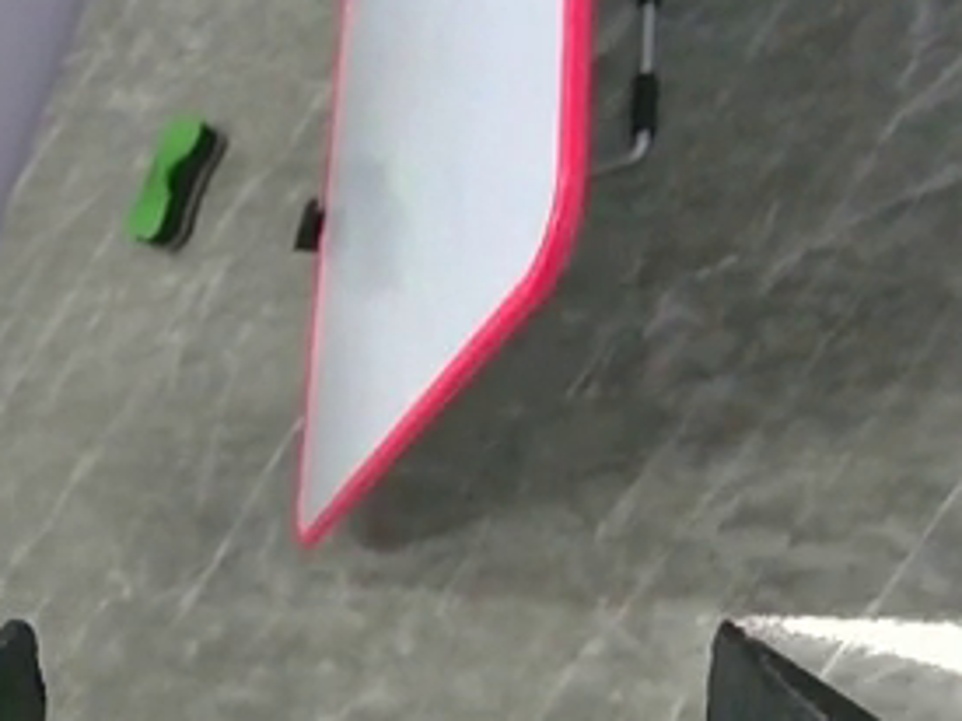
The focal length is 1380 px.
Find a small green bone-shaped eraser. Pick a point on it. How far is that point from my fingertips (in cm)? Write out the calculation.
Where the fingertips would meet: pixel (366, 664), depth ~ 14.9 cm
Small green bone-shaped eraser: pixel (190, 148), depth ~ 74.9 cm
Ahead = object depth - fingertip depth = 74.9 - 14.9 = 60.0 cm
Right of the fingertips ~ -11.8 cm
Down from the fingertips ~ -20.6 cm
Total distance = sqrt(ahead**2 + right**2 + down**2) = sqrt(60.0**2 + (-11.8)**2 + (-20.6)**2) = 64.5 cm
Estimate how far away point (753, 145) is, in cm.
53.5
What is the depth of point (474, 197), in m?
0.399
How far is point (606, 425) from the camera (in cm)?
53.8
